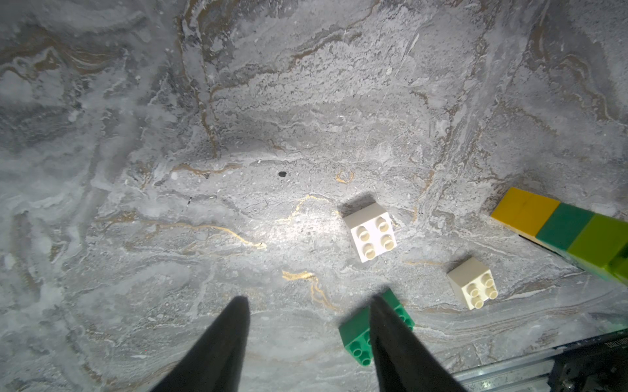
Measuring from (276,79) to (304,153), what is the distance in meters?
0.05

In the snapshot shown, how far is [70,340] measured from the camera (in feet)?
0.57

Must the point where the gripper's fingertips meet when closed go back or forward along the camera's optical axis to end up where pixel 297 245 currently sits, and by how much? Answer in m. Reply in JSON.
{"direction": "forward", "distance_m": 0.091}

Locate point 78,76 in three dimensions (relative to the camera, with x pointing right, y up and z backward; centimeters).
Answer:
(-13.9, 6.3, -13.2)

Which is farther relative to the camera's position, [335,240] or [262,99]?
[335,240]

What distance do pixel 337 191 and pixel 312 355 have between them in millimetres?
163

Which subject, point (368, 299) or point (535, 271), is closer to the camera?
point (368, 299)

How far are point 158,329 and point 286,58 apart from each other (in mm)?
225

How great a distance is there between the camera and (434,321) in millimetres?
239

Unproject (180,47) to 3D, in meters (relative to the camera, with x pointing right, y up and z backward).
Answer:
(-0.080, 0.082, -0.136)

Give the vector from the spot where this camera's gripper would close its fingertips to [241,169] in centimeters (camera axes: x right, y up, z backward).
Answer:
(-5.0, 6.4, -6.6)

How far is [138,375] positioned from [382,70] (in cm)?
31.2

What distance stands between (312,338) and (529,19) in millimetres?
308

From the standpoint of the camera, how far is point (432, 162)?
185 mm

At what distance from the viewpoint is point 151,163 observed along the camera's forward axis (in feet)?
0.49

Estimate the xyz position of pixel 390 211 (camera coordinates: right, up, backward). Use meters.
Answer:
(0.069, -0.019, -0.192)

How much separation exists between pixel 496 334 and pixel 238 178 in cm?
33.7

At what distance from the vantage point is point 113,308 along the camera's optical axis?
0.17 m

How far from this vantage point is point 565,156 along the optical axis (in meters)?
0.20

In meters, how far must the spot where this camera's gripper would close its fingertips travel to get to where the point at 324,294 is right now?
0.12

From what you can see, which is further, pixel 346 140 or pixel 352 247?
pixel 352 247

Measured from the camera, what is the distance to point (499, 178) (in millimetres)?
201

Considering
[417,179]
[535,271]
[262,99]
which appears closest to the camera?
[262,99]

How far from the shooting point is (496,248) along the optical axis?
0.735ft

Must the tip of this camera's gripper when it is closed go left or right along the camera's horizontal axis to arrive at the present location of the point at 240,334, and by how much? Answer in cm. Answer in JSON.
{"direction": "left", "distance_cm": 2.8}

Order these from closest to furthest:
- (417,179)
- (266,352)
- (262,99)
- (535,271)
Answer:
(262,99), (417,179), (266,352), (535,271)

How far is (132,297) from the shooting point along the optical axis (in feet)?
0.57
